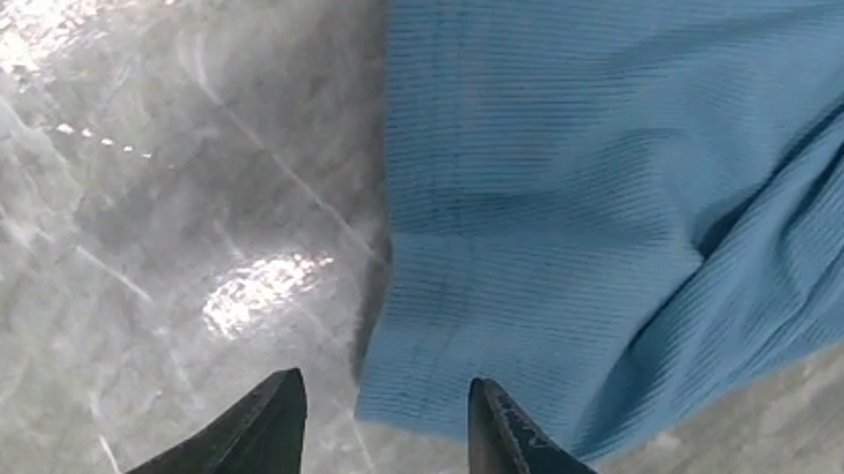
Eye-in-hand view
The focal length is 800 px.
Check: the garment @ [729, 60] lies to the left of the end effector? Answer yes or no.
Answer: No
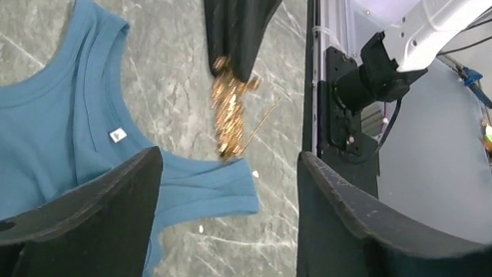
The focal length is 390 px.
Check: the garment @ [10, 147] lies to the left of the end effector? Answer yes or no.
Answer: Yes
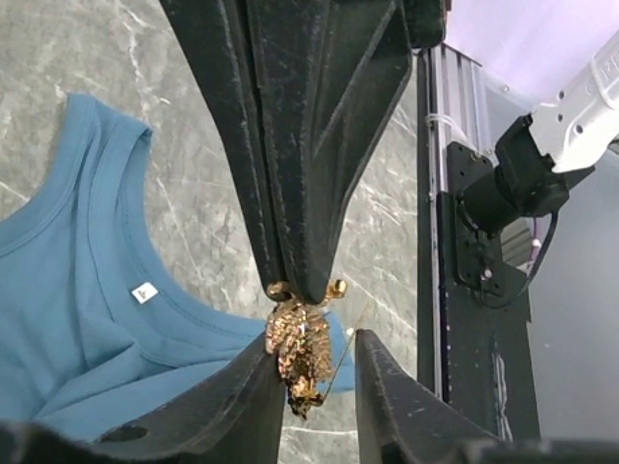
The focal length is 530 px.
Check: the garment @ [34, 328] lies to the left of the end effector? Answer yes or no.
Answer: Yes
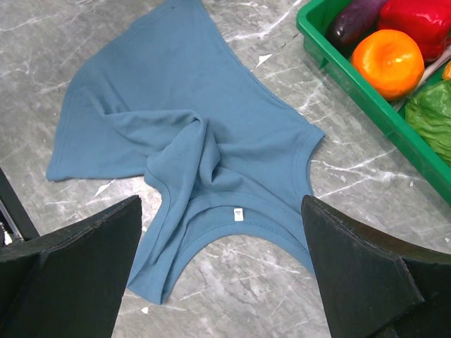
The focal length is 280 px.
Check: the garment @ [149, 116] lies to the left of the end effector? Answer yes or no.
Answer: Yes
